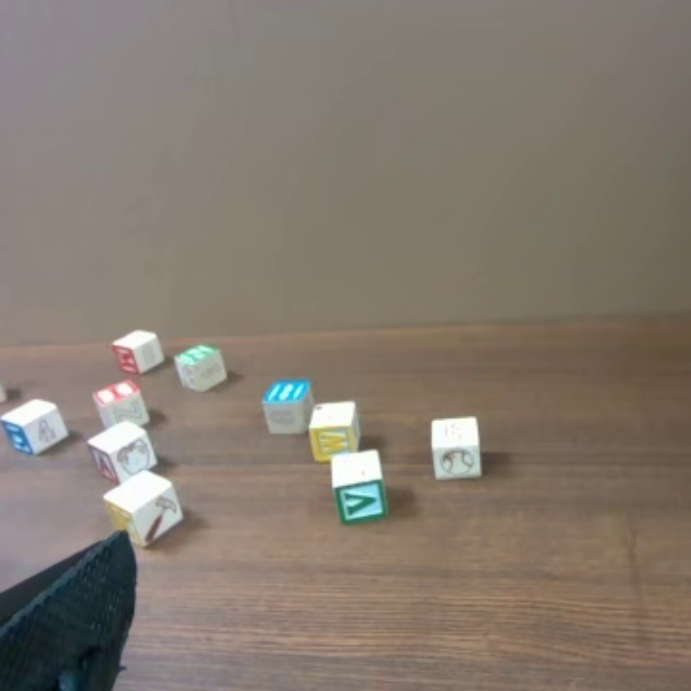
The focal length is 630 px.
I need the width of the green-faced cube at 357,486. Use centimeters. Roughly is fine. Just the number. 3
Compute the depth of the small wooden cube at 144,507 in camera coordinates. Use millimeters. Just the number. 368
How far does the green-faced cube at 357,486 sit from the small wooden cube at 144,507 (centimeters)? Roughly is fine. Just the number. 13
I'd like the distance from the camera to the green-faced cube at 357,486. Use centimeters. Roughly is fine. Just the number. 37
